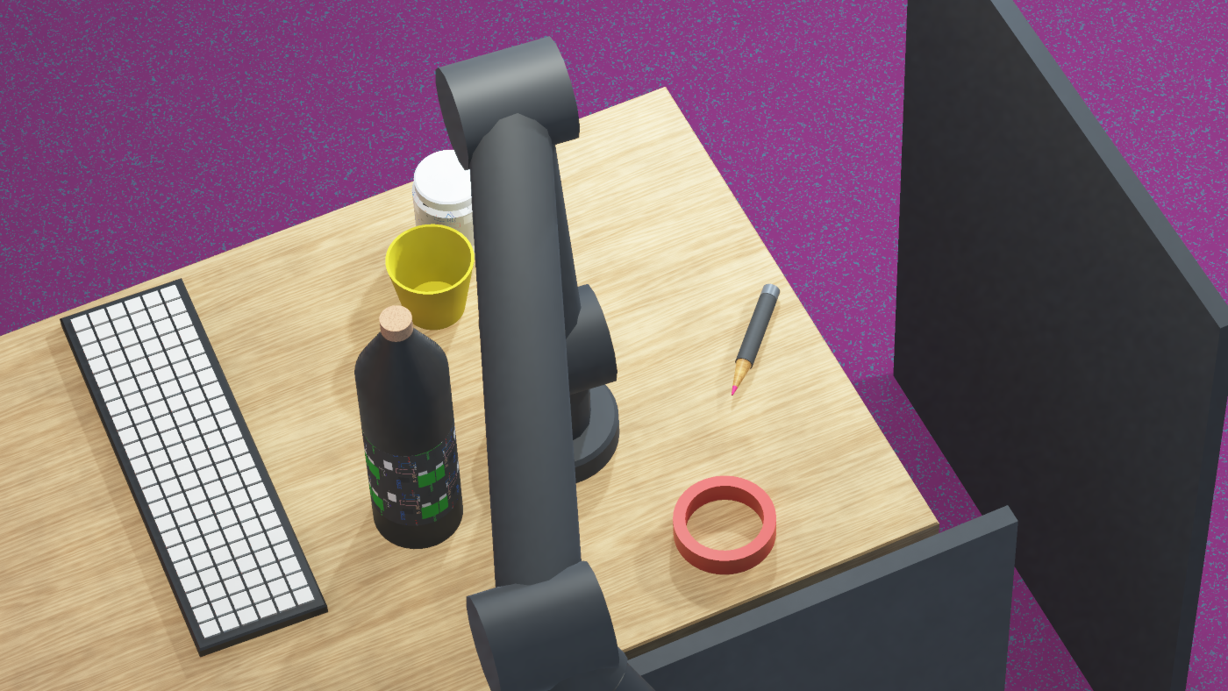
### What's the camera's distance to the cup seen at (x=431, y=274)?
4.32m

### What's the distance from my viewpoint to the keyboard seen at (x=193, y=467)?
4.18m

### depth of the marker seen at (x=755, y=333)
4.26m

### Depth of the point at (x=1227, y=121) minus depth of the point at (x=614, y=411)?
1.15m

